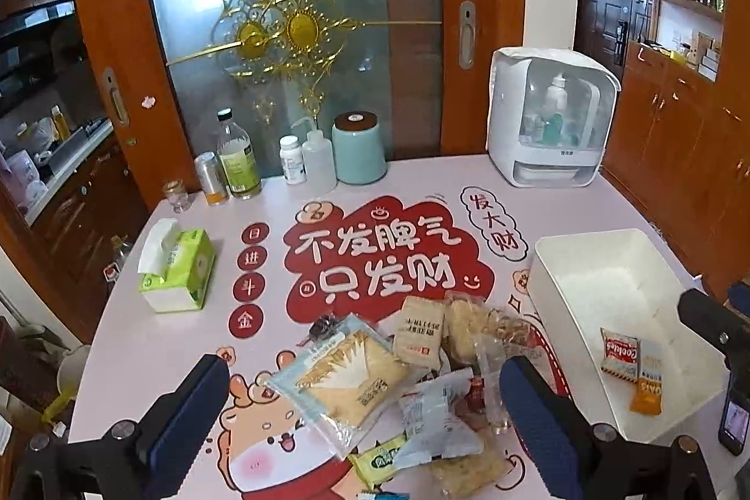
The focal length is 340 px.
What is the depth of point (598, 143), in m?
0.59
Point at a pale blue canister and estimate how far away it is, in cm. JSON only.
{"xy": [359, 147], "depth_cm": 65.5}
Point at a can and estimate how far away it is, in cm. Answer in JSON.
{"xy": [210, 178], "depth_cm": 67.1}
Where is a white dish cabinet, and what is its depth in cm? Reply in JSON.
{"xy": [552, 115], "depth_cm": 58.5}
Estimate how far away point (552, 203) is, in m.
0.64
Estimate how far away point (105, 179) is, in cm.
139.0
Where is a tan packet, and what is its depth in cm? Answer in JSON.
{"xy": [419, 332], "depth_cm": 42.5}
